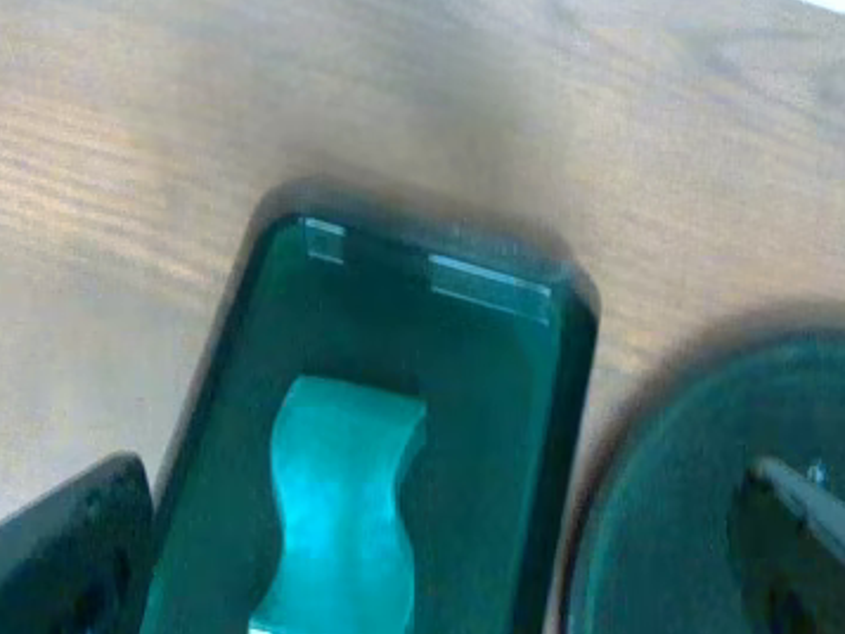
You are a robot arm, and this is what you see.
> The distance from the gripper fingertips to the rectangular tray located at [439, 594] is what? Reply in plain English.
Estimated at 0.314 metres.
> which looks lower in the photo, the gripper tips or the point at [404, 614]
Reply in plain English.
The point at [404, 614] is lower in the photo.
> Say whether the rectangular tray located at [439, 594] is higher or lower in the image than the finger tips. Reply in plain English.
In the image, the rectangular tray located at [439, 594] appears lower than the finger tips.
